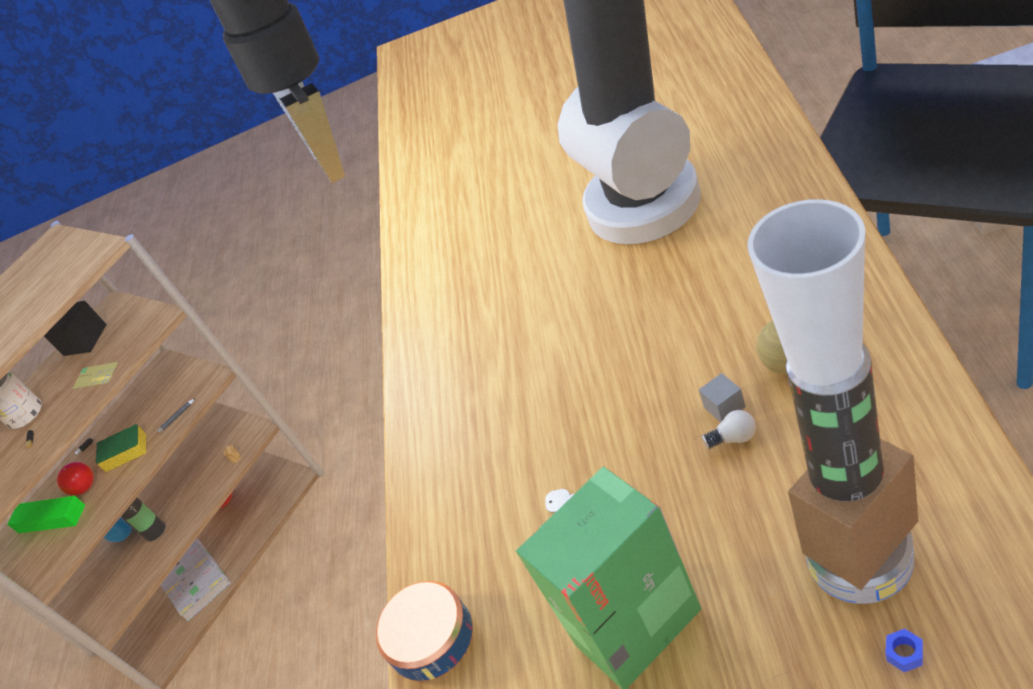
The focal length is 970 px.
The cube at (721, 397) — depth?
A) 79.9 inches
B) 36.9 inches
Answer: B
The can at (840, 433) — depth?
A) 51.2 inches
B) 25.5 inches
C) 207.1 inches
D) 103.0 inches
Answer: B
The spot at pixel (764, 347) — depth?
A) 21.5 inches
B) 63.9 inches
C) 37.0 inches
D) 110.2 inches
Answer: C
The cup at (817, 298) — depth?
A) 21.8 inches
B) 13.5 inches
C) 8.4 inches
D) 35.2 inches
Answer: A
The nut at (906, 640) — depth?
A) 29.5 inches
B) 17.7 inches
C) 49.3 inches
D) 82.2 inches
Answer: A
The spot at pixel (264, 199) — depth?
A) 567.5 inches
B) 273.9 inches
C) 1175.8 inches
D) 132.2 inches
Answer: D
Seen from the camera, which is farther off, the spot at pixel (755, 237) or the spot at pixel (303, 47)?
A) the spot at pixel (303, 47)
B) the spot at pixel (755, 237)
Answer: A
